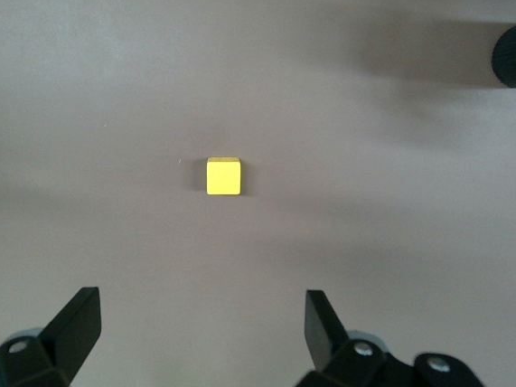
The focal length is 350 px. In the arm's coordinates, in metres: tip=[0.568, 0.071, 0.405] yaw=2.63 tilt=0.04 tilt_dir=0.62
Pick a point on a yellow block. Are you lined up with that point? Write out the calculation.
Yellow block: at (223, 170)
Where the gripper would land: (223, 175)
Offset right in the image ≈ 0.000 m
Offset up in the image ≈ 0.007 m
Image right, in the arm's axes = (cos(yaw), sin(yaw)) = (cos(2.63), sin(2.63)) = (-0.872, 0.490)
Image up, in the arm's axes = (-sin(yaw), cos(yaw)) = (-0.490, -0.872)
Move = offset right × image right + offset up × image up = 0.000 × (-0.872, 0.490) + 0.007 × (-0.490, -0.872) = (-0.003, -0.006) m
Target = tip + move = (0.568, 0.071) + (-0.003, -0.006) = (0.565, 0.065) m
Distance to move = √((-0.003)² + (-0.006)²) = 0.007 m
Lined up (within 0.02 m)? 0.007 < 0.02, so yes
